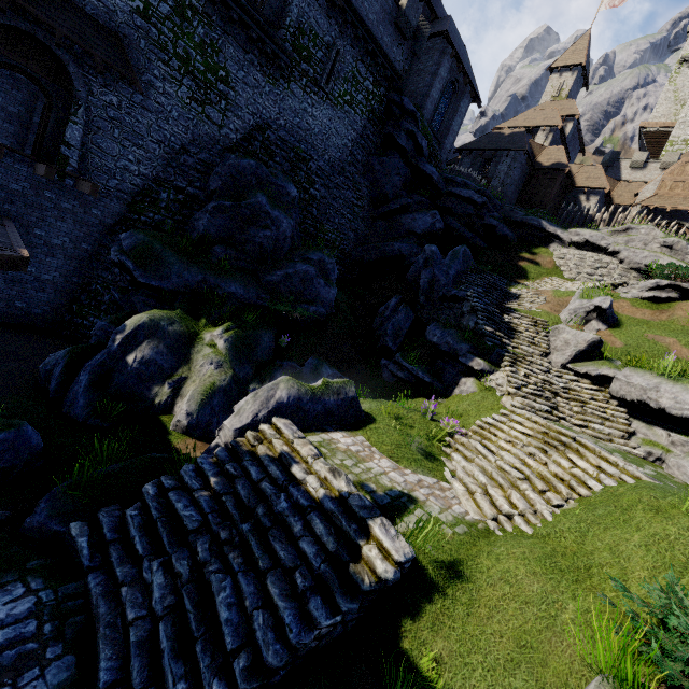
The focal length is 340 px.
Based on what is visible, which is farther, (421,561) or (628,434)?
(628,434)

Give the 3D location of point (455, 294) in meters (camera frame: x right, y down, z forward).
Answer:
(5.65, -2.54, 17.47)

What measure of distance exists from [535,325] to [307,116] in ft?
54.3

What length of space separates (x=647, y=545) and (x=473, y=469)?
11.4ft

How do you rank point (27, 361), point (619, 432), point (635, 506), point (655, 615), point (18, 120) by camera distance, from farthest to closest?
1. point (18, 120)
2. point (27, 361)
3. point (619, 432)
4. point (635, 506)
5. point (655, 615)

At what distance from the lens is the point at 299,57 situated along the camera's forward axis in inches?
702

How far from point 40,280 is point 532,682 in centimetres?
1886

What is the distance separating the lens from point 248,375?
12.4 metres

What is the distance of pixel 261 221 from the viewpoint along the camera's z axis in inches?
614

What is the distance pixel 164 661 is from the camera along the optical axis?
13.5 feet

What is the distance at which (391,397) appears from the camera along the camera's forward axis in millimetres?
15125

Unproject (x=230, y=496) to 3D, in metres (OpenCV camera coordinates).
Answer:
(-2.02, 2.70, 6.12)

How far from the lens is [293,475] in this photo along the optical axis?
6.66 meters

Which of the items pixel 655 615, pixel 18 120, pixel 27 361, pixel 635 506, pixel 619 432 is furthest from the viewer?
pixel 18 120

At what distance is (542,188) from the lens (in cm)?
3238

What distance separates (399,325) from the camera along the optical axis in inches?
746

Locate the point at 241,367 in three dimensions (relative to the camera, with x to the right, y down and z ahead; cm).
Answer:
(-364, 82, 1220)

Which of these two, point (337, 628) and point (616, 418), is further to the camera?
point (616, 418)

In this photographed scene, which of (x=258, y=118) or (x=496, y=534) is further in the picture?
(x=258, y=118)

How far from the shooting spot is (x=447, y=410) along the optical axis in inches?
504

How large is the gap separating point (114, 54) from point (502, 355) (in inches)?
731

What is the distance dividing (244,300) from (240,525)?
1034 centimetres

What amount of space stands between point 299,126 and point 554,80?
41328mm
